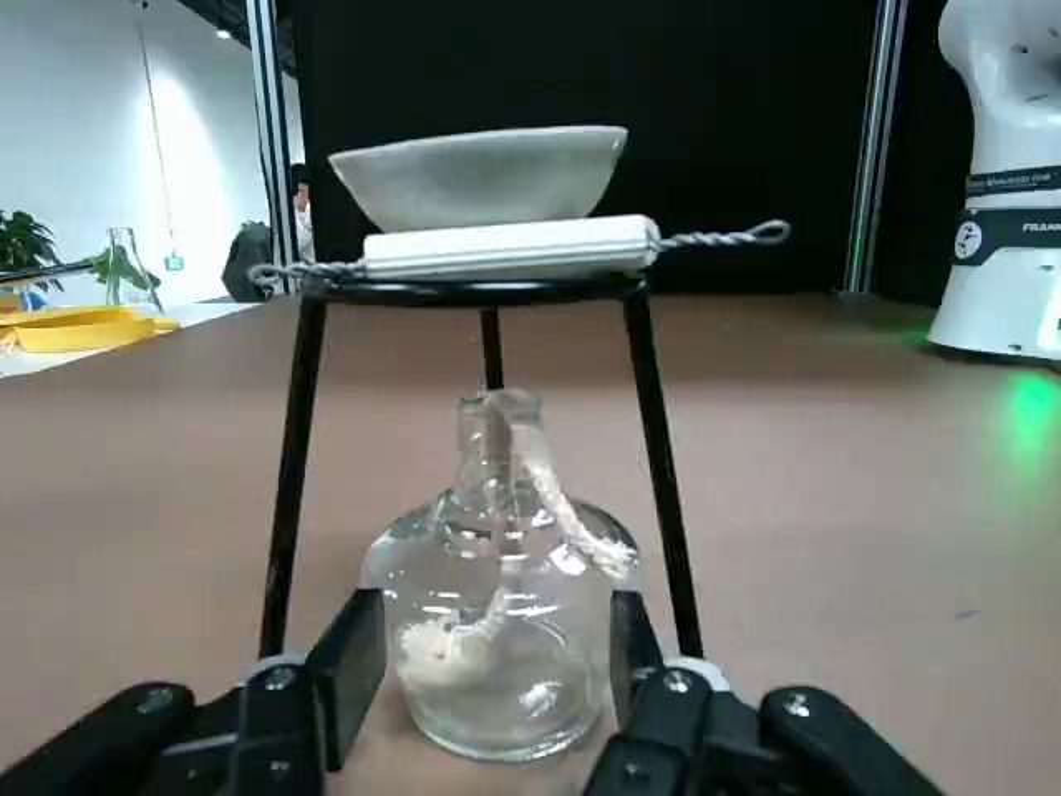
Out of the crucible and the alcohol lamp, which one is the farther away?
1: the alcohol lamp
2: the crucible
1
How long is the crucible from one end to the other?
1: 26.1 cm
2: 5.5 cm
3: 2.5 cm
4: 11.9 cm
2
How wide do my fingers need to spread to hold the crucible?
1.6 cm
how far away is the clay triangle from the camera in this shot
1: 11.7 cm
2: 3.2 cm
3: 22.5 cm
4: 6.1 cm
1
